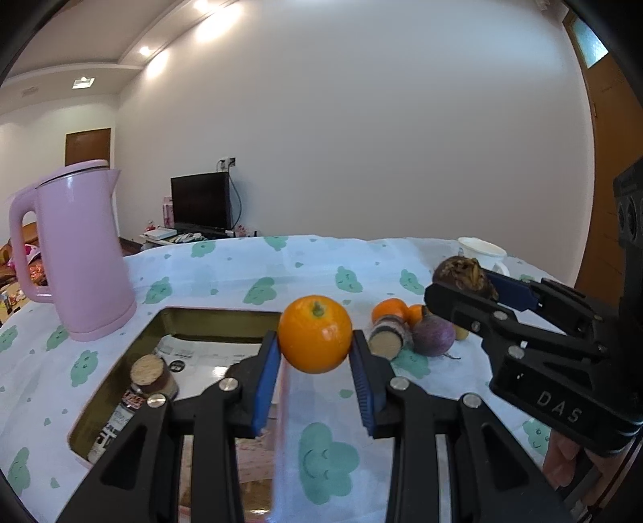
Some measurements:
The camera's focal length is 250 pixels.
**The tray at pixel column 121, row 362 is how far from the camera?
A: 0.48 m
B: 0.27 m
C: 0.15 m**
C

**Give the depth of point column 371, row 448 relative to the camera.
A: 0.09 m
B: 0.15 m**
B

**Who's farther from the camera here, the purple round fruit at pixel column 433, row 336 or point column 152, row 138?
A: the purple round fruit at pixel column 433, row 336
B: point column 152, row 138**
B

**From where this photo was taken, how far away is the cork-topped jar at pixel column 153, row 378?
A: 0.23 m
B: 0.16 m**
B

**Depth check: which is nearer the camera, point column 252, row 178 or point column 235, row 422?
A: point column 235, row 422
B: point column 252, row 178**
A

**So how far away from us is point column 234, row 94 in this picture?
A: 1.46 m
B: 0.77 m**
A

